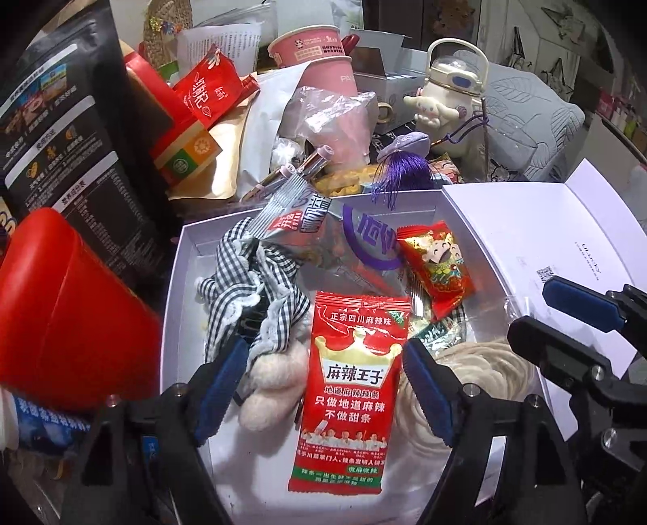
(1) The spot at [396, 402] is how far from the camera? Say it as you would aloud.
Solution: thirteen centimetres
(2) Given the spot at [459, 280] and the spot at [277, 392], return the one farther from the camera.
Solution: the spot at [459, 280]
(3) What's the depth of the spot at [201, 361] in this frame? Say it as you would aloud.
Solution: seventeen centimetres
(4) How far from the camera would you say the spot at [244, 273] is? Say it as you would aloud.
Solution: thirteen centimetres
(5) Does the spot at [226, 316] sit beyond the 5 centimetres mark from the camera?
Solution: yep
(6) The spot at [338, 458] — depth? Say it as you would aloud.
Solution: twelve centimetres
